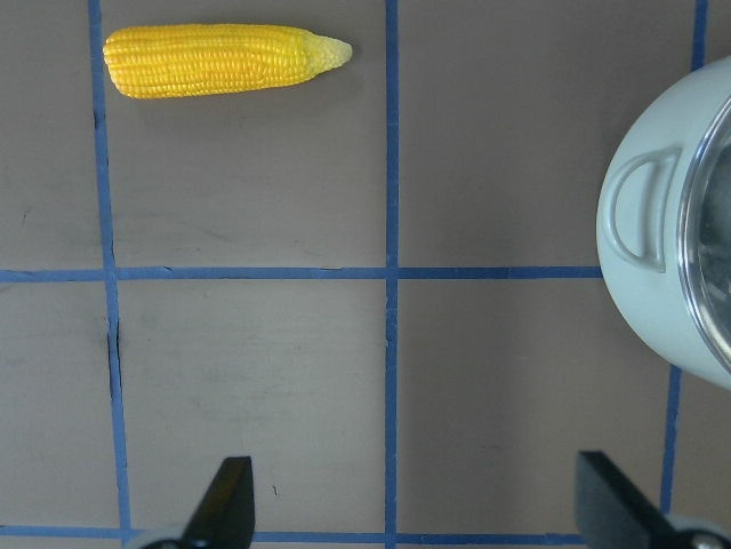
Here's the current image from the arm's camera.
the surface at column 323, row 339 depth from viewpoint: 449 millimeters
distance from camera to the surface at column 211, row 495: 123 millimeters
straight-line distance the surface at column 386, row 254 to the surface at column 497, row 86: 160 millimeters
depth to the surface at column 497, row 86: 420 millimeters
line length the surface at column 539, row 209 to the surface at column 211, row 495: 368 millimeters
the surface at column 291, row 492–the surface at column 361, row 413 distance: 96 millimeters
distance camera to the surface at column 361, row 413: 456 millimeters
